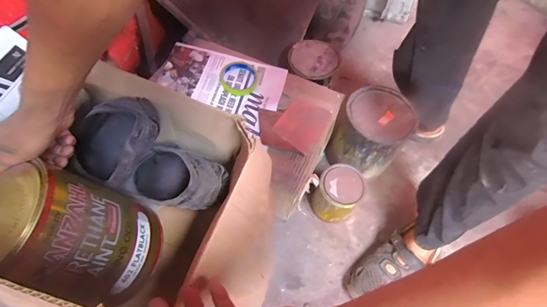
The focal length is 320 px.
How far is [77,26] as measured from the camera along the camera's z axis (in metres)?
0.275

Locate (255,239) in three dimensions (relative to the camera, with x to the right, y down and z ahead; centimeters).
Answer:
(-2.7, 12.3, 45.4)

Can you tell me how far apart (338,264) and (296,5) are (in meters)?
0.819

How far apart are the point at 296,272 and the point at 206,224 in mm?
264

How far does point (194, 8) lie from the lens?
0.763 meters

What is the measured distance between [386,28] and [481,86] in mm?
425

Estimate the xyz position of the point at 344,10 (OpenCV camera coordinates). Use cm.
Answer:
(26.3, -53.1, 117.1)

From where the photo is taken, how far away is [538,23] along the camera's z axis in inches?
48.65

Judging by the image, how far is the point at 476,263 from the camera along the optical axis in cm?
18.9

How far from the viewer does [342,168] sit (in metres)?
0.713

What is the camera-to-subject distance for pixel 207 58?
771mm

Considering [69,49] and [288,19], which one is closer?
[69,49]

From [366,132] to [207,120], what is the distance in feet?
1.191

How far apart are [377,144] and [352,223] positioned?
0.740 ft

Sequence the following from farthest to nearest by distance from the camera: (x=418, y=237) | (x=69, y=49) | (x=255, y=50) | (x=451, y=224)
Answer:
(x=255, y=50) → (x=418, y=237) → (x=451, y=224) → (x=69, y=49)

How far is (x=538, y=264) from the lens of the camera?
0.165 metres

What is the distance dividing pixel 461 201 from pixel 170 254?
1.714ft

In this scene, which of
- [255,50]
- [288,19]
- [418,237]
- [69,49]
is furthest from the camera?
[288,19]

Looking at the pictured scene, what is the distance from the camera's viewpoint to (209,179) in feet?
1.524

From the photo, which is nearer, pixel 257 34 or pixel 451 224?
pixel 451 224

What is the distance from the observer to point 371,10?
1282 millimetres

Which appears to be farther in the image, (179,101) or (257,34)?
(257,34)

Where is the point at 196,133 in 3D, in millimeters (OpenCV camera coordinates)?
(-133, -34, 541)
